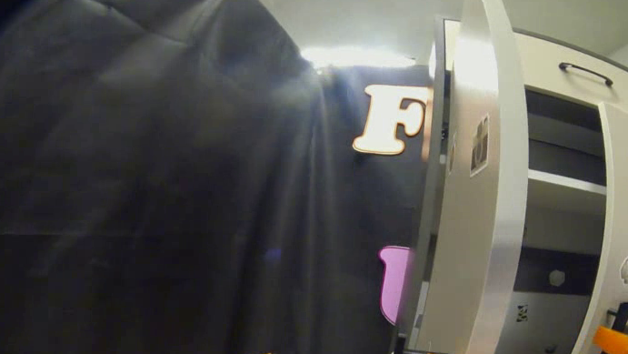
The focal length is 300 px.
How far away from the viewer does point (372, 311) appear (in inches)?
29.70

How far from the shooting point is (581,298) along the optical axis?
16.09 inches

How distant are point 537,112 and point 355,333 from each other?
82.2 cm

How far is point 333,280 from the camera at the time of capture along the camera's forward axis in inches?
32.05

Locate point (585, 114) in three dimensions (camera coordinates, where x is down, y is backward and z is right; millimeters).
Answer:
(-160, -329, 452)

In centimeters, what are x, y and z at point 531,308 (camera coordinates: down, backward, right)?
(31.5, -45.2, 48.7)

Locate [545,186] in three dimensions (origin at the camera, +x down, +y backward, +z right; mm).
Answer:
(-3, -345, 351)

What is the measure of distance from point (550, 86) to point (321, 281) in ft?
2.665

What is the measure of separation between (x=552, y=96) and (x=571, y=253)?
42.1 cm

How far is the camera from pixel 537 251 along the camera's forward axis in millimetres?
482

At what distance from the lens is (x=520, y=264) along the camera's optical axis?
1.607ft

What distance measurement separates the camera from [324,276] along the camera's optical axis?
2.712 feet

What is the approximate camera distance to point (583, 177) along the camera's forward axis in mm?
515

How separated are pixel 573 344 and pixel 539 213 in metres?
0.407

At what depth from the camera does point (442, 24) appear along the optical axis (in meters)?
0.423

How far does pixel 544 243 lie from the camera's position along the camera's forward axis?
0.481m
